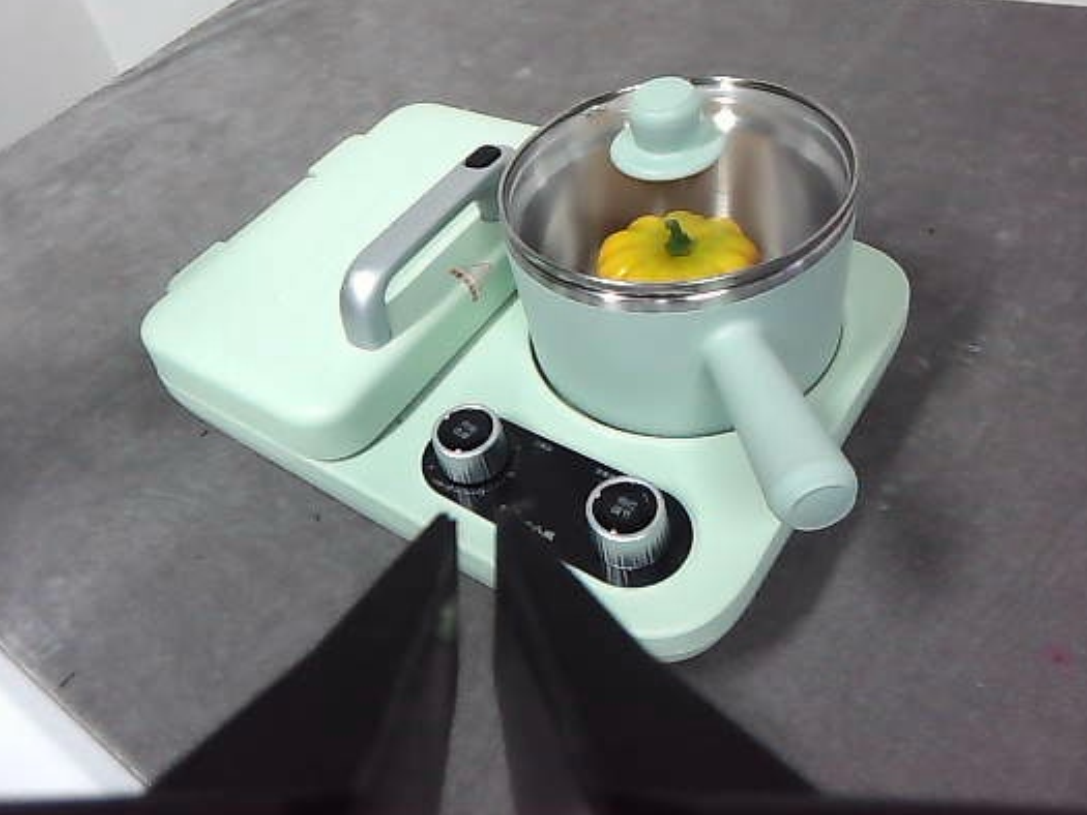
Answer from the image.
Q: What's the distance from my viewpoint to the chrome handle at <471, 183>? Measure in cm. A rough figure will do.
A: Estimated at 48 cm.
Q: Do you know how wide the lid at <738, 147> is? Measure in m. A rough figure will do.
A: Looks like 0.10 m.
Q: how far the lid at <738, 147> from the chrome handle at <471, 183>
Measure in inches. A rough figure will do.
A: About 5 in apart.
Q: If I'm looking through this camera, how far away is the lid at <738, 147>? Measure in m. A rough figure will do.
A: 0.44 m or so.
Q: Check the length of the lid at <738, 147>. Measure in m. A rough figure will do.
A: Around 0.15 m long.
